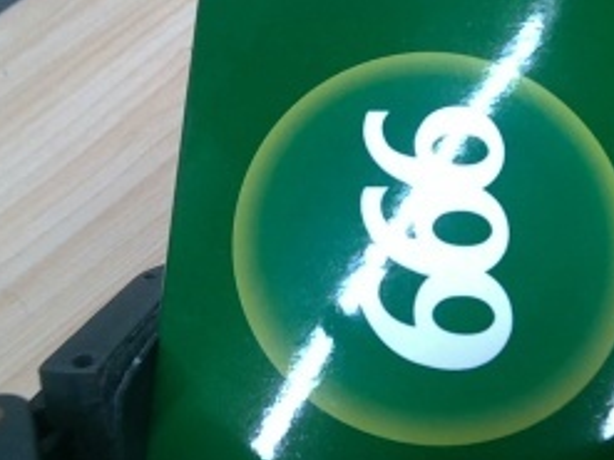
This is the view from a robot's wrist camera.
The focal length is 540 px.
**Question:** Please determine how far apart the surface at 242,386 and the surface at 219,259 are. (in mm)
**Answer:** 18 mm.

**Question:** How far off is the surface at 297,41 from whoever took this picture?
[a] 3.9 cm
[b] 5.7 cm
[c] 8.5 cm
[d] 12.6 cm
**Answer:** c

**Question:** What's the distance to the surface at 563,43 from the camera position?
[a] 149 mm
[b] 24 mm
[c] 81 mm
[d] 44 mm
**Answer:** c

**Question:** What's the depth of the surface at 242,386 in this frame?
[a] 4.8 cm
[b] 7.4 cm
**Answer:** b

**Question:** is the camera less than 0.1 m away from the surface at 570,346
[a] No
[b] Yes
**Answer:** b

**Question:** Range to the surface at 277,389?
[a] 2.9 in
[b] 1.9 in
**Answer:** a

